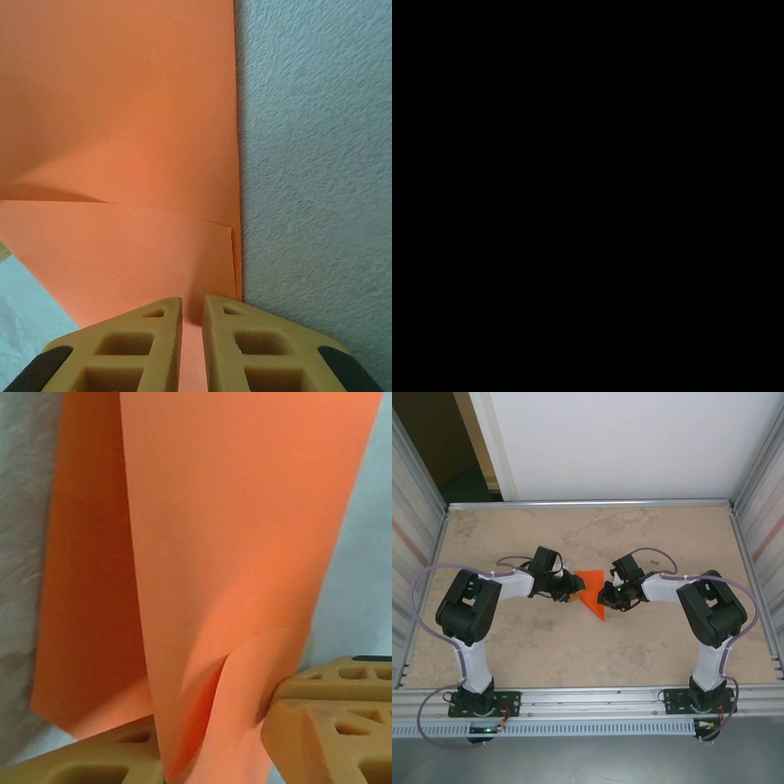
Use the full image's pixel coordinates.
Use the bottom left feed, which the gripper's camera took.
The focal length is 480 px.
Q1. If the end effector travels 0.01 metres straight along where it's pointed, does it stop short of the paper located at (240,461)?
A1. yes

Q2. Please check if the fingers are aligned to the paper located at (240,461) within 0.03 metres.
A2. no

